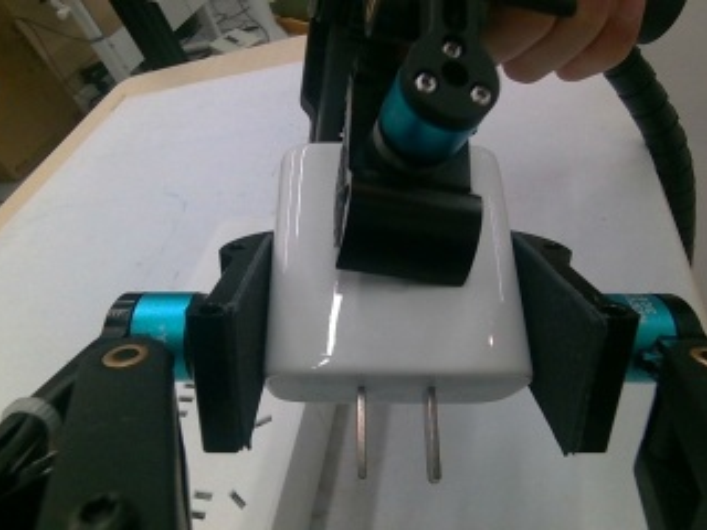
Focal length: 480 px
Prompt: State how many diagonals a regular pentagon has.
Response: A regular pentagon has five diagonals.

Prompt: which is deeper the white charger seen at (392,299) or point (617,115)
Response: Point (617,115).

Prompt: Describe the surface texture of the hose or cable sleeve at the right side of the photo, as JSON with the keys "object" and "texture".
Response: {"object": "black hose or cable sleeve", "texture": "ridged, with bands wrapping around it"}

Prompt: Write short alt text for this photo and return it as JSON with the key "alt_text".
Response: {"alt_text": "A gripper with black and teal fingers holding a glossy white power adapter with two metal prongs above a white table"}

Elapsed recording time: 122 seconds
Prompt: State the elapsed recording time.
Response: 122 seconds

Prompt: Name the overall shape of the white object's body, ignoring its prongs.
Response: A box with rounded corners

